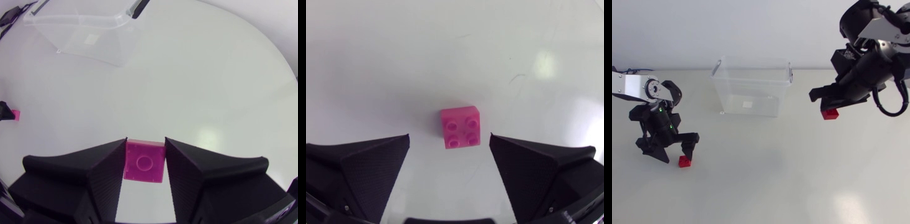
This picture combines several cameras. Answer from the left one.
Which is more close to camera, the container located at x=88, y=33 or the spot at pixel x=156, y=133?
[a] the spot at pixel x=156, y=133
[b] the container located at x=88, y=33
[b]

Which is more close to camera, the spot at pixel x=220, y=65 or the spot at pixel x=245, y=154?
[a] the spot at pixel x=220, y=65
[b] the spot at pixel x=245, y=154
[b]

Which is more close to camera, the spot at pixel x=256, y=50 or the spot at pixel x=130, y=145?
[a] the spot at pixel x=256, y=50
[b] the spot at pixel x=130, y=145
[b]

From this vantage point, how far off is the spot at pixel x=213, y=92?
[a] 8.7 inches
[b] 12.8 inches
[b]

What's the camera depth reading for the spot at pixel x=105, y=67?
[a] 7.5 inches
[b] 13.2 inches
[b]

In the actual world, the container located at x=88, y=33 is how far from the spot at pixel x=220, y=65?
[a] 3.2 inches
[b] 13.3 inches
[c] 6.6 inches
[b]

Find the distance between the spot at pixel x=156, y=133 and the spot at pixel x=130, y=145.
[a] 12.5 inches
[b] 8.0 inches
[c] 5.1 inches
[b]

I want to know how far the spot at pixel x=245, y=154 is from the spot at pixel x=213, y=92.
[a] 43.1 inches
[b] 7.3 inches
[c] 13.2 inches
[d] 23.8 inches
[b]

